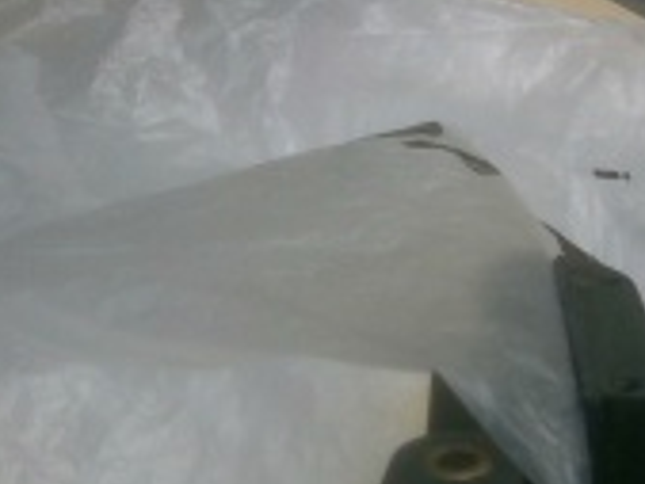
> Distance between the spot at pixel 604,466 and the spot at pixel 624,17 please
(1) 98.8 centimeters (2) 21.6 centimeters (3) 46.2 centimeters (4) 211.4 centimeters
(3)
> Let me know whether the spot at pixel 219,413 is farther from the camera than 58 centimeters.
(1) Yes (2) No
(2)
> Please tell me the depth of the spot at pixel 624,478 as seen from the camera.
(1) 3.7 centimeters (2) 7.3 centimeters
(2)
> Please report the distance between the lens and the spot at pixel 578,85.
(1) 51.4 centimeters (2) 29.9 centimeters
(2)
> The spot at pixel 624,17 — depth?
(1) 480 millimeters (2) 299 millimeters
(1)
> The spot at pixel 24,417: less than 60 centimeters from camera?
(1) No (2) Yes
(2)
